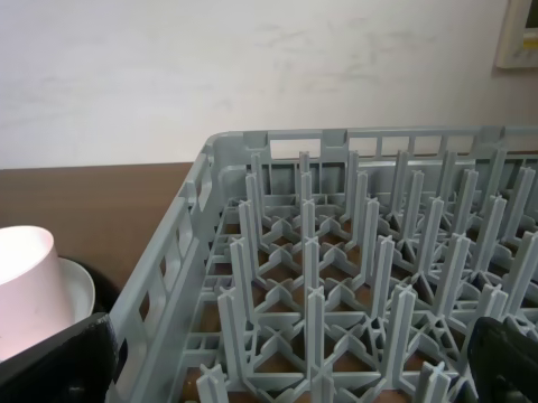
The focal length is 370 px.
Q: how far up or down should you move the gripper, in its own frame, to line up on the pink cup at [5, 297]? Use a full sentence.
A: In the gripper's frame, the vertical correction needed to align with the pink cup at [5, 297] is 8.5 centimeters down.
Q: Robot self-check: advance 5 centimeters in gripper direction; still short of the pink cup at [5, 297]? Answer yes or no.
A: Yes
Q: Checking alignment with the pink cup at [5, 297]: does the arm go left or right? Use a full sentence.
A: Relative to my fingers, the pink cup at [5, 297] is on my left.
